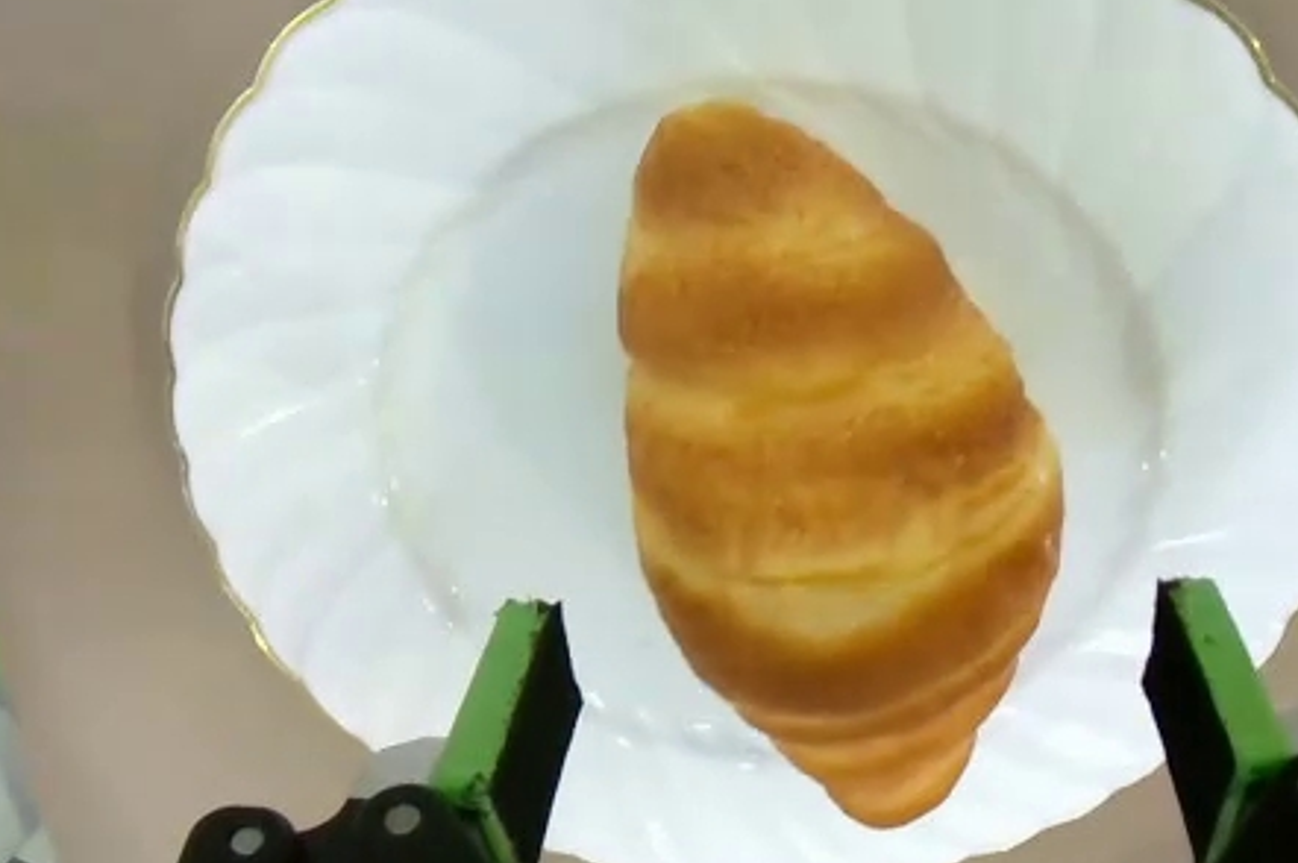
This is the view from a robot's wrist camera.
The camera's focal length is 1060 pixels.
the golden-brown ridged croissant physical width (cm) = 6.4
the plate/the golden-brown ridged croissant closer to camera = golden-brown ridged croissant
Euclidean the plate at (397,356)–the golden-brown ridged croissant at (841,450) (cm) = 8.3
